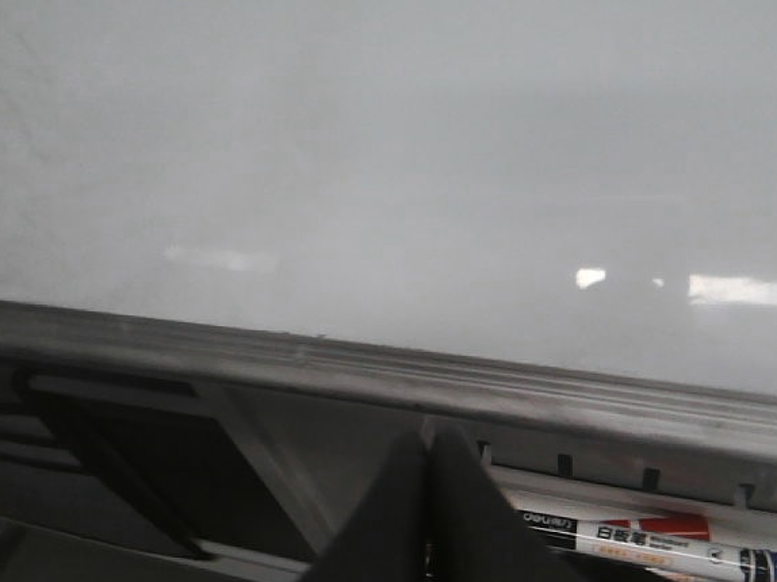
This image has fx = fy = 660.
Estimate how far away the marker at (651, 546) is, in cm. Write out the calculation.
True size ≈ 1.5 cm
Edges: (648, 566), (654, 533)
Apparent size = √((654 − 648)² + (566 − 533)²) = 34 px
Depth = focal length × true size ÷ apparent size = 660 × 1.5 ÷ 34 = 29.1 cm
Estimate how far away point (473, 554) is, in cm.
7.5
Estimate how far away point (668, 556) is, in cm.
30.6
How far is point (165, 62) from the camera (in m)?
0.234
